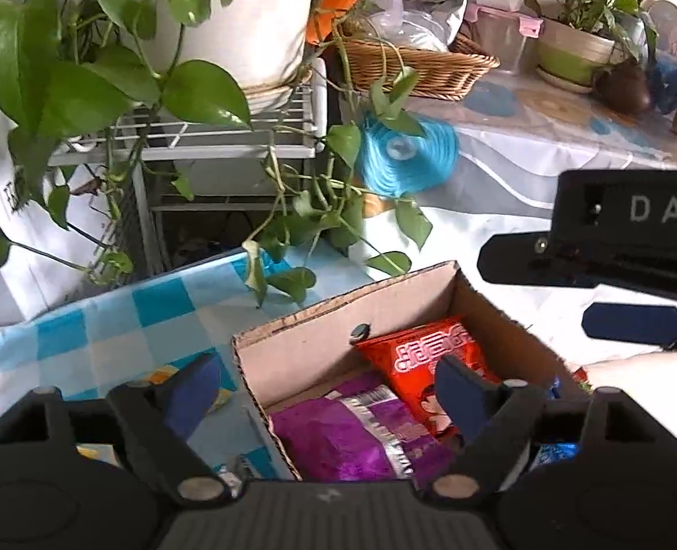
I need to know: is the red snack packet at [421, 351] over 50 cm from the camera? no
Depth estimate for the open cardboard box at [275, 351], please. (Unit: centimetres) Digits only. 27.6
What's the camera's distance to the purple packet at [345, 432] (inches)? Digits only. 9.8
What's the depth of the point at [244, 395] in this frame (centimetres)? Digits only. 25.6
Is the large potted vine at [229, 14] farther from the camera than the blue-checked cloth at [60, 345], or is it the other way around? blue-checked cloth
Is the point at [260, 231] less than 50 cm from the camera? yes
